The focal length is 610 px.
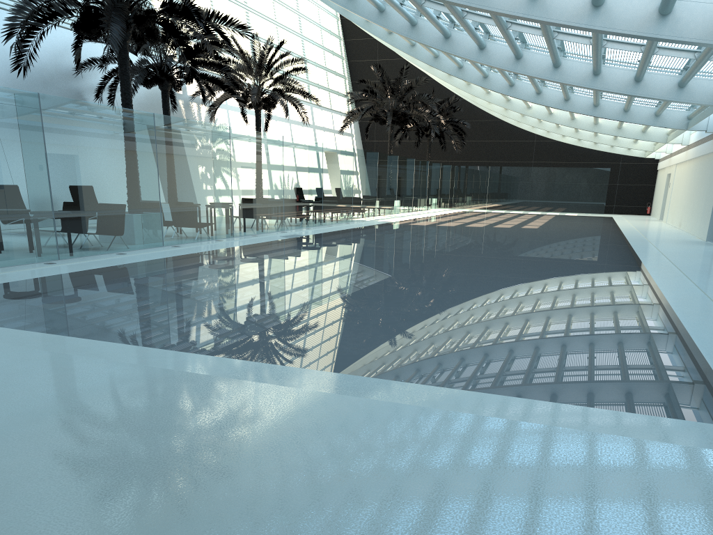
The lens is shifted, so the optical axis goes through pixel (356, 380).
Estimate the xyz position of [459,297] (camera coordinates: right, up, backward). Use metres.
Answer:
(1.40, 1.12, -8.21)

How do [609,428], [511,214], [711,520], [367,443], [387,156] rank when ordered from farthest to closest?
[511,214], [387,156], [609,428], [367,443], [711,520]

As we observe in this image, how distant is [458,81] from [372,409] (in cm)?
2690

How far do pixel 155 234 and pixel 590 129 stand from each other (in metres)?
20.4

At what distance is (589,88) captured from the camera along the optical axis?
48.2 ft

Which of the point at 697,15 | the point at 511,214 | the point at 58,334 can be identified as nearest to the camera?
the point at 58,334

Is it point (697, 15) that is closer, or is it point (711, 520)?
point (711, 520)

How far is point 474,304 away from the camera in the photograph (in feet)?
25.6

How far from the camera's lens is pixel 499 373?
16.1ft

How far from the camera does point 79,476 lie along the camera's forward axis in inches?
116

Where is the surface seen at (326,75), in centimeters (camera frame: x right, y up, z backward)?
(-180, 1859, -3702)

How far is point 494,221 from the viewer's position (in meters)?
27.2

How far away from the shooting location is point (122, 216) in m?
11.8

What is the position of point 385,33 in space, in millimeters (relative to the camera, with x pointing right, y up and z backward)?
(1030, 12380, -21641)

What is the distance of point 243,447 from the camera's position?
331cm

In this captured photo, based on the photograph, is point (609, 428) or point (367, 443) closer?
point (367, 443)

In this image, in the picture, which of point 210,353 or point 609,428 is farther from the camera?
point 210,353

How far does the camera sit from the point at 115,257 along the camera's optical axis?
442 inches

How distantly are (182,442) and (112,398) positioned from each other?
0.93m

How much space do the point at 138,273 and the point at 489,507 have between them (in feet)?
27.1

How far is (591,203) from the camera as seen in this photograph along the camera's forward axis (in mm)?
36553

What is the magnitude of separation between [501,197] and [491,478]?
38.1 m

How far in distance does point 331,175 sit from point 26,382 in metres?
18.1
